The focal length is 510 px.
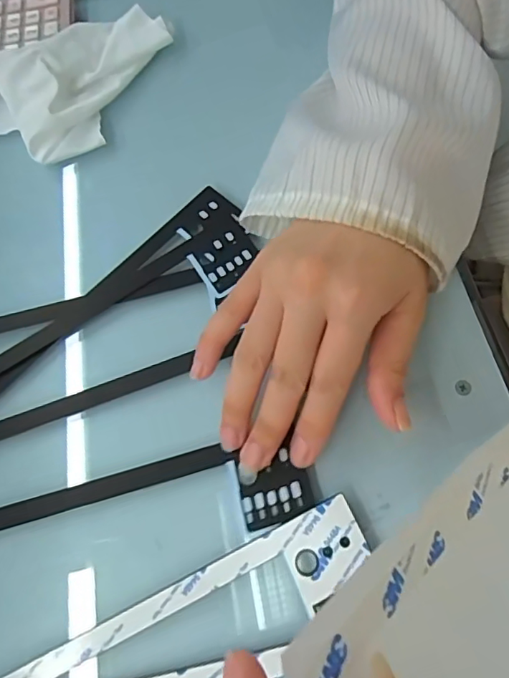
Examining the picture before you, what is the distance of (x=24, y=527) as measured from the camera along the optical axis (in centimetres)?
27.5

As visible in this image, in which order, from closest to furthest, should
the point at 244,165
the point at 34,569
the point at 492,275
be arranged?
the point at 34,569 → the point at 492,275 → the point at 244,165

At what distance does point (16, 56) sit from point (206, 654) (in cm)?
38.2

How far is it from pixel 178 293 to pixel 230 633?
0.168 m

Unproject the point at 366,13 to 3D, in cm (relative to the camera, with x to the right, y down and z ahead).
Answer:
(6.7, -19.5, 27.7)

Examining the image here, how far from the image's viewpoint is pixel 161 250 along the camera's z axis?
31.2cm

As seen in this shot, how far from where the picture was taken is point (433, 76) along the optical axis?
253 mm

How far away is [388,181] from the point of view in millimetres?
226

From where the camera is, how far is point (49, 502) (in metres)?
0.277

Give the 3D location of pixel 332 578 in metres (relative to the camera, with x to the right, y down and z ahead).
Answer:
(0.035, 0.103, 0.245)

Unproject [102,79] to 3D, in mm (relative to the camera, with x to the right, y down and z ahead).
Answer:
(-111, -192, 357)

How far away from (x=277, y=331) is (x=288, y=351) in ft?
0.034

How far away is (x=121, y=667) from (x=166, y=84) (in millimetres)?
359

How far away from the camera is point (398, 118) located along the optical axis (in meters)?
0.230

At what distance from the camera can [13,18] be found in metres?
0.388

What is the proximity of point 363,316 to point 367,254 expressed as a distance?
28mm

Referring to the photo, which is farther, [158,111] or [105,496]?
[158,111]

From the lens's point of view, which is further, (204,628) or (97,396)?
(97,396)

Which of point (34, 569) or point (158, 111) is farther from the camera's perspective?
point (158, 111)

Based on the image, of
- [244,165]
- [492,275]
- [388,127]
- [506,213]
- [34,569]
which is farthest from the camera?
[244,165]

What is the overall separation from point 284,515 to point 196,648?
65 millimetres

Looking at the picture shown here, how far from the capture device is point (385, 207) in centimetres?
22.7

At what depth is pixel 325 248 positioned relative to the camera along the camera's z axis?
22.9 cm
